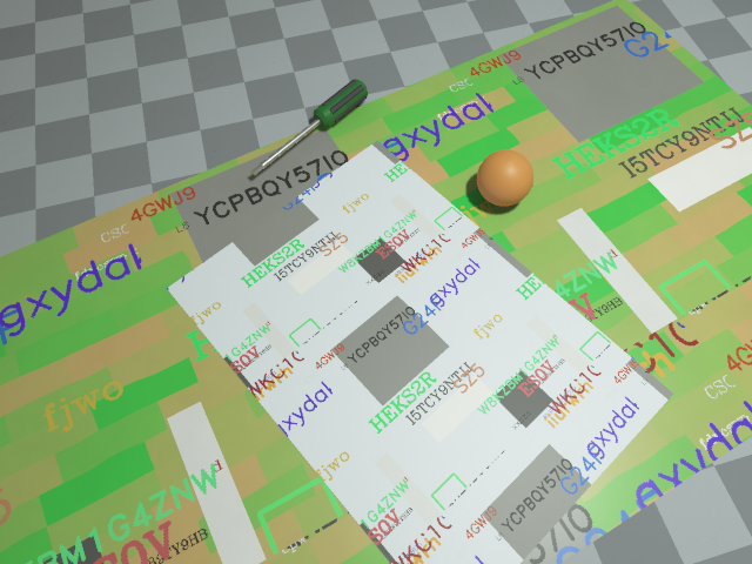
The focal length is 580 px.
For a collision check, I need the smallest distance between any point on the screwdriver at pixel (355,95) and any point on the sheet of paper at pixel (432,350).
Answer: 34 mm
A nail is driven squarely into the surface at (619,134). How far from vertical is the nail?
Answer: 0°
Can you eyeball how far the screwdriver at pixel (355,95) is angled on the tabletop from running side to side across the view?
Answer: 47°
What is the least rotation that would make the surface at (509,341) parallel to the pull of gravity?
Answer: 90°
